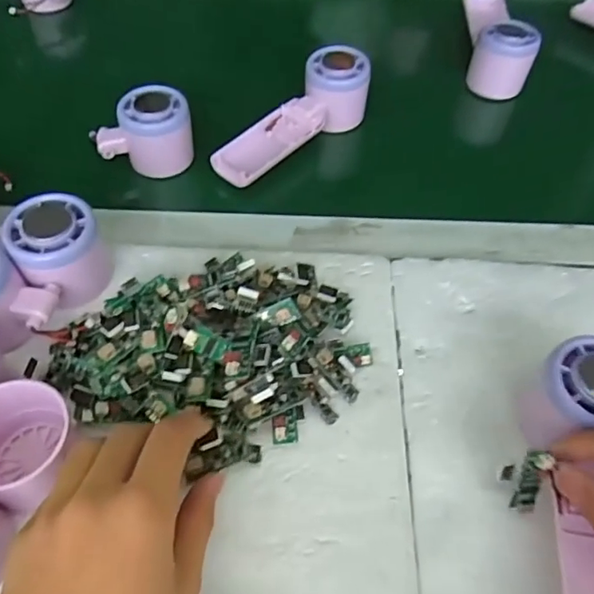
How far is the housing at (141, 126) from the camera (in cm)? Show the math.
Edges: (89, 135), (192, 135)
True size ≈ 8.6 cm
Size in pixels = 192 − 89 = 103 px
Focal length ≈ 540 px
Distance = focal length × true size / size in pixels = 540 × 8.6 / 103 = 45.1 cm
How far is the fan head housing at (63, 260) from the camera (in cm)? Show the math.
Edges: (42, 194), (41, 326)
True size ≈ 8.5 cm
Size in pixels = √((42 − 41)² + (326 − 194)²) = 132 px
Distance = focal length × true size / size in pixels = 540 × 8.5 / 132 = 34.8 cm
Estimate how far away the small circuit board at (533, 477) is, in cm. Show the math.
Edges: (544, 451), (513, 509)
True size ≈ 3.4 cm
Size in pixels = √((544 − 513)² + (509 − 451)²) = 66 px
Distance = focal length × true size / size in pixels = 540 × 3.4 / 66 = 27.8 cm
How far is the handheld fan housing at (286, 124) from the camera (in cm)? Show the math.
Edges: (367, 56), (237, 188)
True size ≈ 15.9 cm
Size in pixels = √((367 − 237)² + (188 − 56)²) = 185 px
Distance = focal length × true size / size in pixels = 540 × 15.9 / 185 = 46.4 cm
